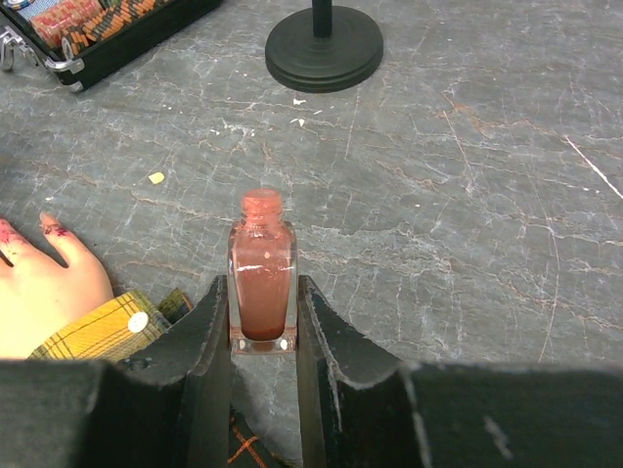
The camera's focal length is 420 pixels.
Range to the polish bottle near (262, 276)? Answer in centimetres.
Somewhere near 11.9 centimetres.

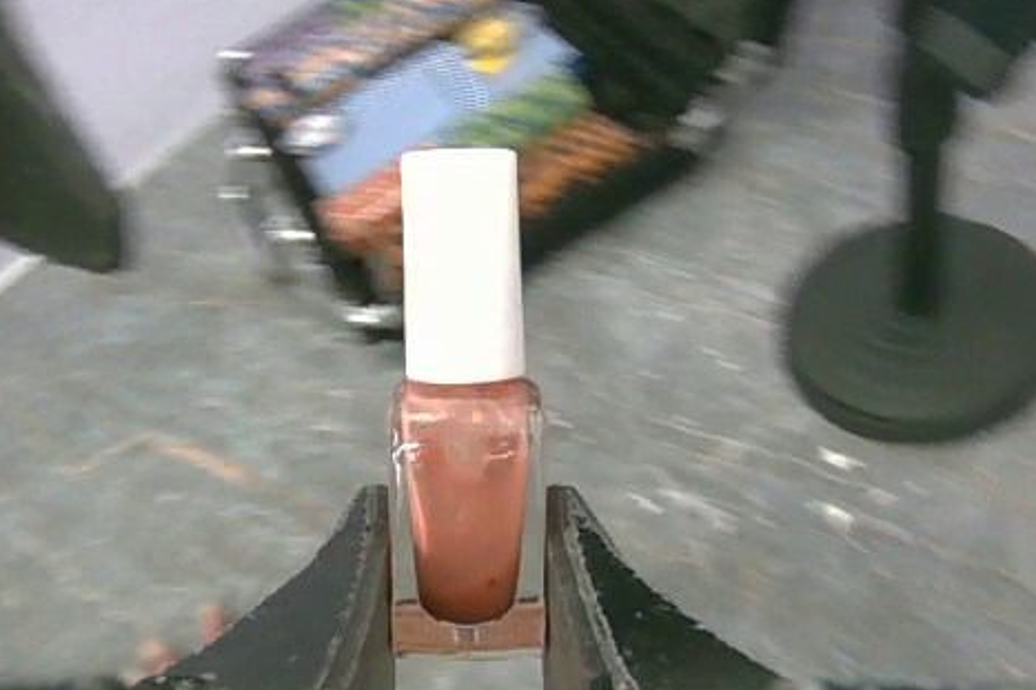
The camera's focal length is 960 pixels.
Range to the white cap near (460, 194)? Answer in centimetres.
Somewhere near 12.3 centimetres.

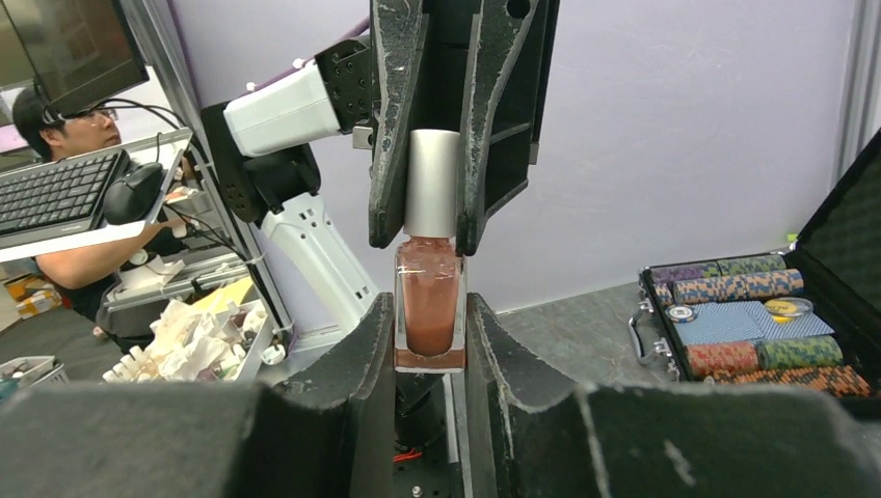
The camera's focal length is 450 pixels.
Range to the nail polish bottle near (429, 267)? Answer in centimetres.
Somewhere near 12.1 centimetres.

